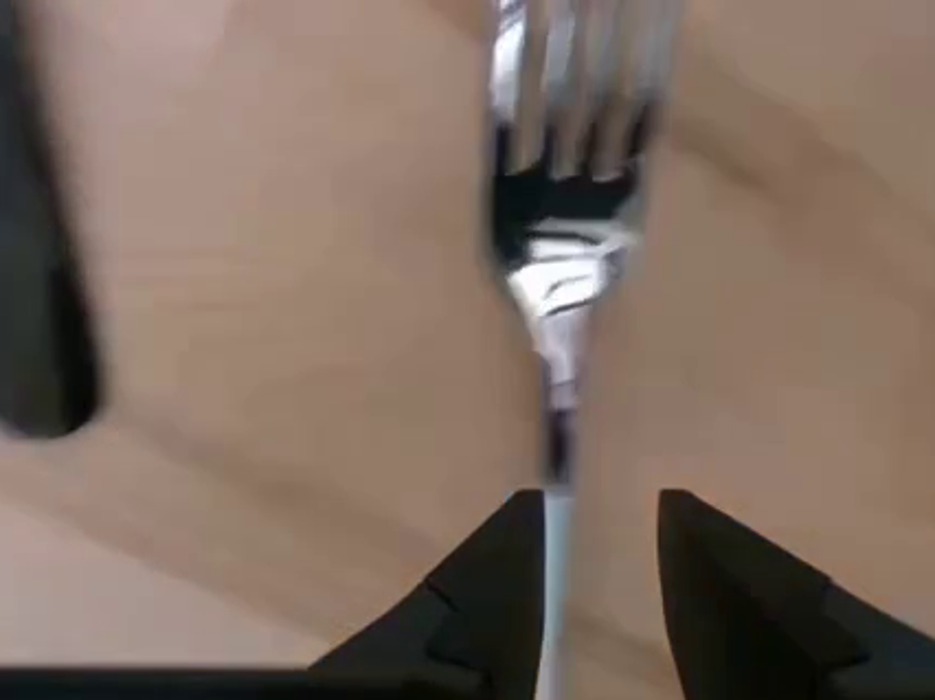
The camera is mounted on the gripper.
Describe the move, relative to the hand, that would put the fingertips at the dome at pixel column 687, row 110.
No dome visible.
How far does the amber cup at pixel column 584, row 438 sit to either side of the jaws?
No amber cup visible.
is there a fork here
Yep.
